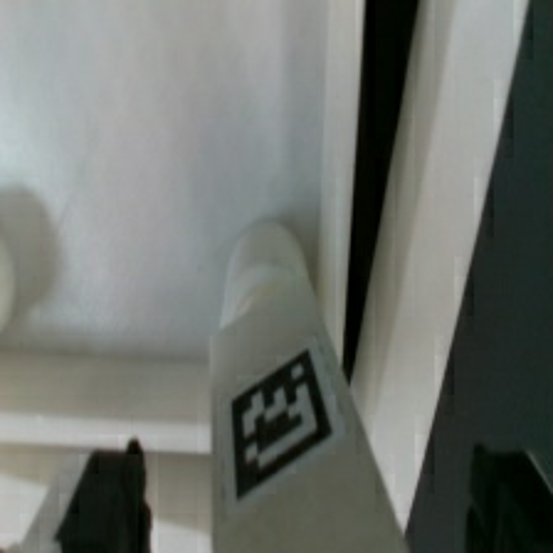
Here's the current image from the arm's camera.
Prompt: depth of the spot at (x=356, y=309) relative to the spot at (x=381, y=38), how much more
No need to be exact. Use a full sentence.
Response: The depth of the spot at (x=356, y=309) exceeds that of the spot at (x=381, y=38) by 2 cm.

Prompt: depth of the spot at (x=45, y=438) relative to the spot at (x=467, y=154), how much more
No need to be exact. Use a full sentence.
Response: The depth of the spot at (x=45, y=438) exceeds that of the spot at (x=467, y=154) by 2 cm.

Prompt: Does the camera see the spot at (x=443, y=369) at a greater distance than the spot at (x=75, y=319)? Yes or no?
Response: No

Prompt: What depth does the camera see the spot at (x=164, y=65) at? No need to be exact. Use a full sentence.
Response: Looking through the camera, the spot at (x=164, y=65) is about 14 cm away.

